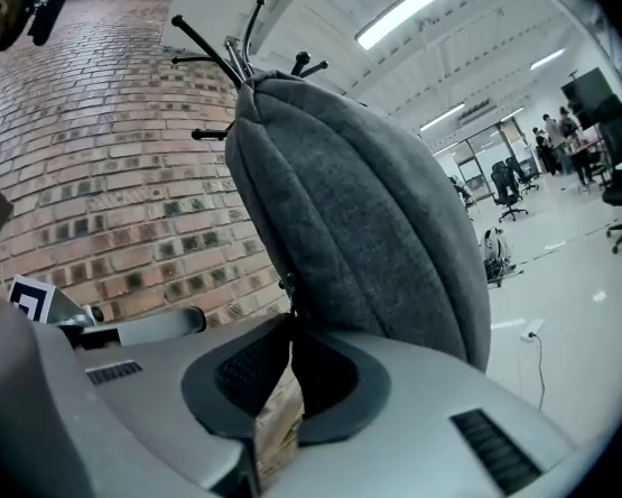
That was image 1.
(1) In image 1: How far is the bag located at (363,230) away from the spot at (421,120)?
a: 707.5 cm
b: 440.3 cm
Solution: b
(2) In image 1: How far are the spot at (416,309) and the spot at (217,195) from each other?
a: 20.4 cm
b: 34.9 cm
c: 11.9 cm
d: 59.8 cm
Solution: d
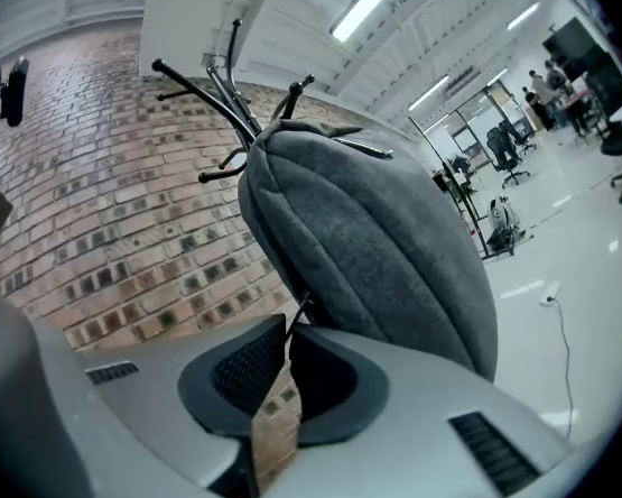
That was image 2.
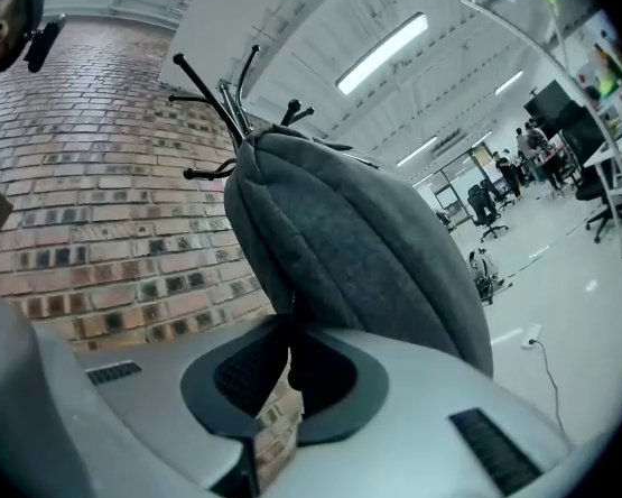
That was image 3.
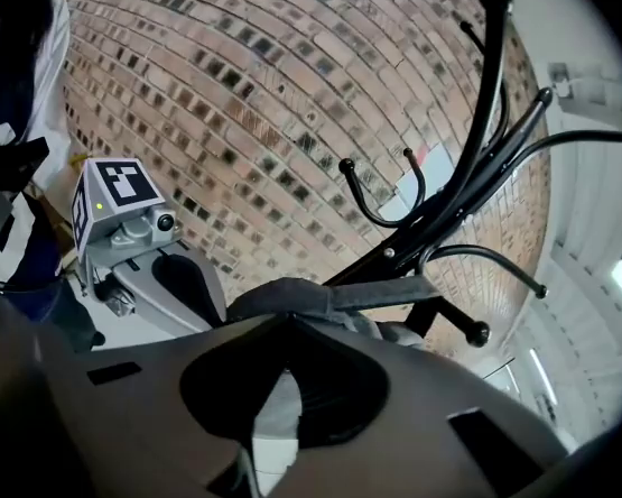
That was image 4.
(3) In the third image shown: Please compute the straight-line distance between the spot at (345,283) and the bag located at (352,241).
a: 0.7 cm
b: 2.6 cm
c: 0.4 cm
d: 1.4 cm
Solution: b
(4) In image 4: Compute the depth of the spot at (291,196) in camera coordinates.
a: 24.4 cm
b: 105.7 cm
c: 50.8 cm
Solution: c
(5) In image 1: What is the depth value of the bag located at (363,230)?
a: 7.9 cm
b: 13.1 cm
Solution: a
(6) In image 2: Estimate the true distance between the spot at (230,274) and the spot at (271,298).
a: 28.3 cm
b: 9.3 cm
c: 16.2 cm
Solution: c
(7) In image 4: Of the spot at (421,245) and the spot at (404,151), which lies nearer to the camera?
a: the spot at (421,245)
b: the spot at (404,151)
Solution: a
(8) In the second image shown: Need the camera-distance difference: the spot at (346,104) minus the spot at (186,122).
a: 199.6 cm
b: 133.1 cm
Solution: b
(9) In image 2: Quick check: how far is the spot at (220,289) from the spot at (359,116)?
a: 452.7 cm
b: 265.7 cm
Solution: b
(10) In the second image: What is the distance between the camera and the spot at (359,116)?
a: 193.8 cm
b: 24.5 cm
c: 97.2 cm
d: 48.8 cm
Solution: a
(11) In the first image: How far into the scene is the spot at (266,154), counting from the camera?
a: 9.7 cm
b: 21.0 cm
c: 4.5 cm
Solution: a
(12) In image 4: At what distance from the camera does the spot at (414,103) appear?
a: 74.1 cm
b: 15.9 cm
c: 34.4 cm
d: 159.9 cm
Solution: c
